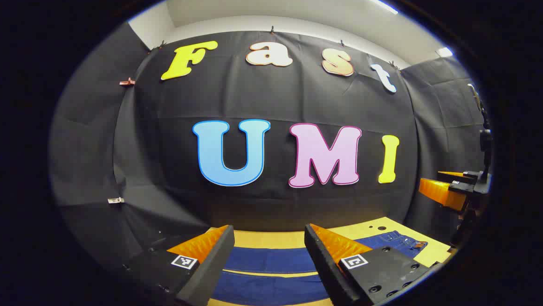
The vector from the light wooden table at (271, 239) to the black cloth wall at (271, 99) has a length of 77cm.
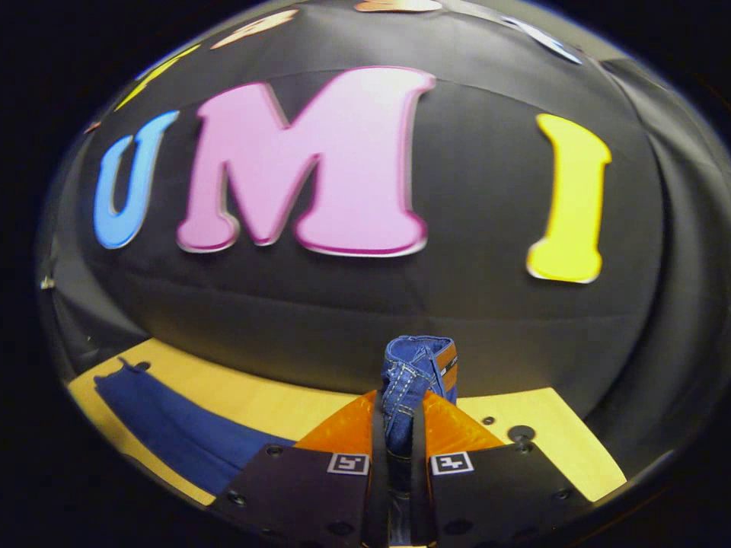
The vector from pixel (327, 291) to pixel (457, 274) has a length of 18cm.
